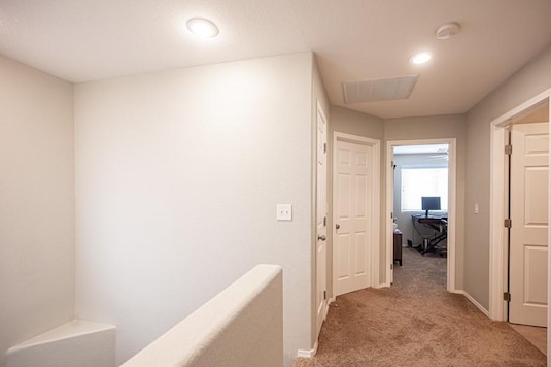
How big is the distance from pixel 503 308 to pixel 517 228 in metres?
0.84

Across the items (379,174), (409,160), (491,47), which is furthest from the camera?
(409,160)

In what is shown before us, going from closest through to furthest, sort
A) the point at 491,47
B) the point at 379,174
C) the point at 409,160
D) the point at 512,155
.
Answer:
the point at 491,47 → the point at 512,155 → the point at 379,174 → the point at 409,160

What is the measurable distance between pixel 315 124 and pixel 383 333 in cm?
203

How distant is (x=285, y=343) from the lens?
1.87 metres

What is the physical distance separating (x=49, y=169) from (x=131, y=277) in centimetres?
125

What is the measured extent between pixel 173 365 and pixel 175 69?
2360mm

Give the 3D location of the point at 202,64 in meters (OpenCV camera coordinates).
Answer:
(-0.62, -1.02, 2.20)

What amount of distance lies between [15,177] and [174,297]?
5.45 feet

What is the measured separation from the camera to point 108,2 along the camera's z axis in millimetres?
1567

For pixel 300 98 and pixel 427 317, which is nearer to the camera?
pixel 300 98

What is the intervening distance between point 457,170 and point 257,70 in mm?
2879

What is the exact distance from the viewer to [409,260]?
4643 millimetres

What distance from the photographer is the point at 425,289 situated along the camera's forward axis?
3174mm

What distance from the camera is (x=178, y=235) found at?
7.29 ft

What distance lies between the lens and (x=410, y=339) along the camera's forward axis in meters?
2.02

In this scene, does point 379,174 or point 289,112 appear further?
point 379,174

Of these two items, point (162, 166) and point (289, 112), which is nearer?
point (289, 112)

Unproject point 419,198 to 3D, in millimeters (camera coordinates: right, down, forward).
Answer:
(3735, 405, 5968)

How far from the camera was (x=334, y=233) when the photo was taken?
9.69ft

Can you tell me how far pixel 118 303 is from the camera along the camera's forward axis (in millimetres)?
2374

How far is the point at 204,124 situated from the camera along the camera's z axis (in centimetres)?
219

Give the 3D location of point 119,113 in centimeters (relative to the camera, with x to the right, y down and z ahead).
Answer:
(-147, -65, 246)
